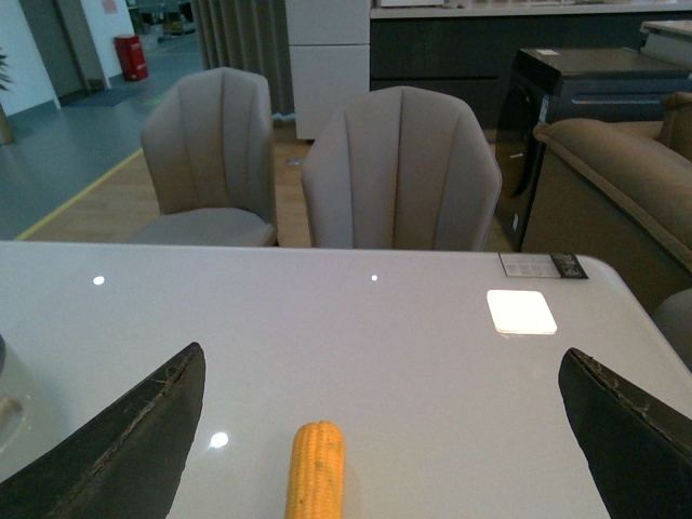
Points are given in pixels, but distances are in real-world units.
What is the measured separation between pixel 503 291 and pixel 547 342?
0.401 feet

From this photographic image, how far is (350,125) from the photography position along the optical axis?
3.462 ft

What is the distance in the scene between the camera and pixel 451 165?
105.8 centimetres

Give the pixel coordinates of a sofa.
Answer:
(615, 183)

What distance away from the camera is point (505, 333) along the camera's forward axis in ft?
2.027

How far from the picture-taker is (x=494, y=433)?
47.4 centimetres

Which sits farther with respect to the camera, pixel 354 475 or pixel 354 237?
pixel 354 237

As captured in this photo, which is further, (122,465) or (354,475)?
(354,475)

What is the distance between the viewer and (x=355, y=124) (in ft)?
3.459

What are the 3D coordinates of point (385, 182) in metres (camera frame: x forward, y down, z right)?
(1.109, -0.212, 0.101)

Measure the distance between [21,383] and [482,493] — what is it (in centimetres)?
44.9

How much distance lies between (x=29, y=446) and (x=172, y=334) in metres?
0.252

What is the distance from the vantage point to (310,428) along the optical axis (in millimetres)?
414

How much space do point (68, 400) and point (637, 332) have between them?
2.518 ft

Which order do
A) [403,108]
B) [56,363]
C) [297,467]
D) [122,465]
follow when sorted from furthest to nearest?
[403,108] → [56,363] → [297,467] → [122,465]

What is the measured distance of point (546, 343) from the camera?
600mm

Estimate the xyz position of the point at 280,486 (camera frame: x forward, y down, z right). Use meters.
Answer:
(0.410, 0.212, -0.063)

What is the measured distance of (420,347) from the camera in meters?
0.595
